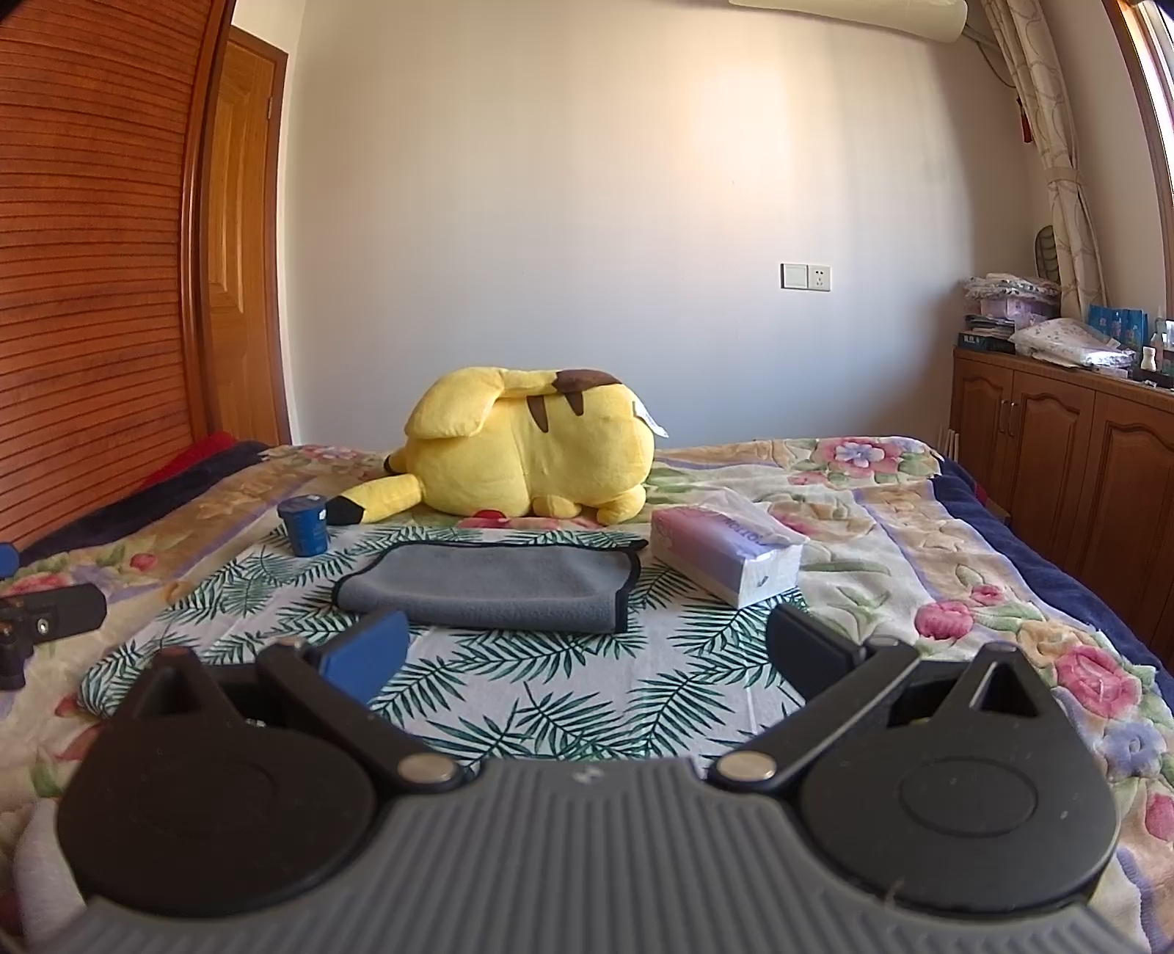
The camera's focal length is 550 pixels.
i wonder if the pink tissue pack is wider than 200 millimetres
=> No
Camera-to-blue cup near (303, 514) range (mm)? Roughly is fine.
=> The blue cup near (303, 514) has a depth from the camera of 605 millimetres.
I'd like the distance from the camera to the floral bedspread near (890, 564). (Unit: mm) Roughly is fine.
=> The distance from the camera to the floral bedspread near (890, 564) is 602 millimetres.
